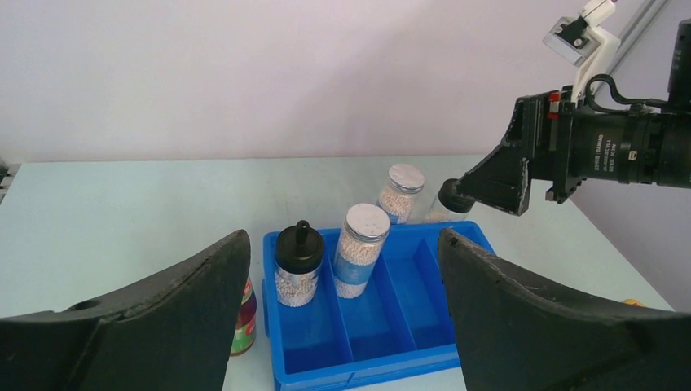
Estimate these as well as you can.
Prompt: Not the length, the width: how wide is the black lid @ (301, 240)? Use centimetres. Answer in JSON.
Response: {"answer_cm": 6.5}

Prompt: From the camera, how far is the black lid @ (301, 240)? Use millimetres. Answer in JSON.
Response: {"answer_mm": 433}

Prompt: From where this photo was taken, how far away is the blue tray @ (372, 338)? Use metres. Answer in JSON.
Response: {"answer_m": 0.489}

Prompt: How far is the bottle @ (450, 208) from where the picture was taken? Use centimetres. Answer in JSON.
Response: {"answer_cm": 58.5}

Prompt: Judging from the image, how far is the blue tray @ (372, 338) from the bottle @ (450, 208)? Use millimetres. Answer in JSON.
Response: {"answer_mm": 245}

